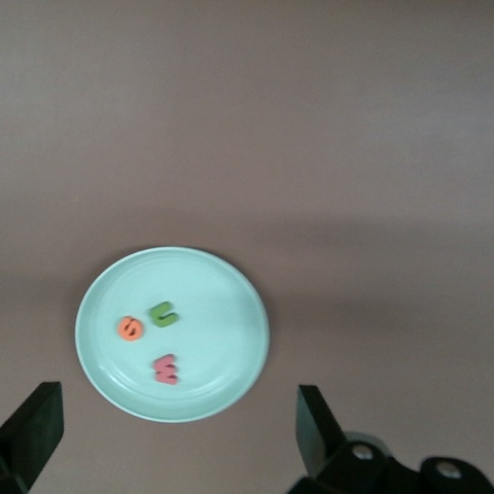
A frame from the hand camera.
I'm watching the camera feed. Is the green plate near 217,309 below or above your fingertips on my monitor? Above.
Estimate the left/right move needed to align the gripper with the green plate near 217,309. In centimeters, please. Right: 2 cm.
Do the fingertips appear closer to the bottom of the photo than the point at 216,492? No.
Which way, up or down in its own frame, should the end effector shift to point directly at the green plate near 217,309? Down.
